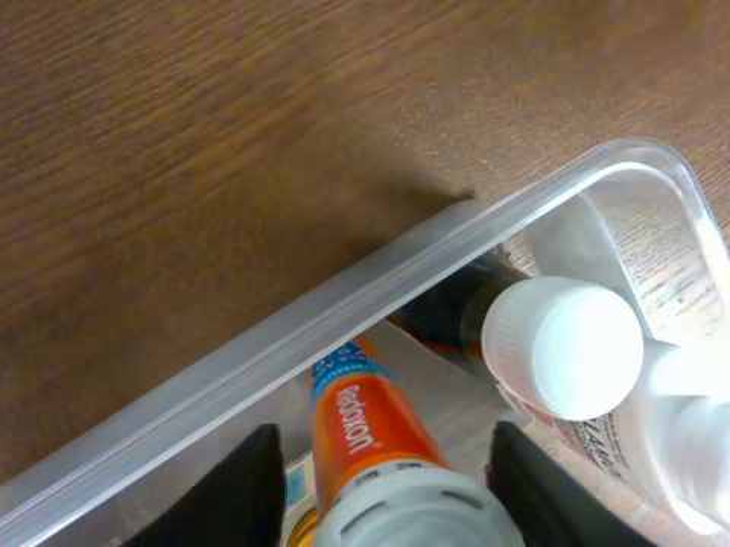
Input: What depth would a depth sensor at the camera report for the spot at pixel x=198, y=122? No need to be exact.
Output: ~0.19 m
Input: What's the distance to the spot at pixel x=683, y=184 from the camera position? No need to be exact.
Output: ~0.12 m
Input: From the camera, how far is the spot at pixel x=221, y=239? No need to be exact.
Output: ~0.20 m
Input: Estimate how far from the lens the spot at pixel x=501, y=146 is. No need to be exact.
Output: ~0.22 m
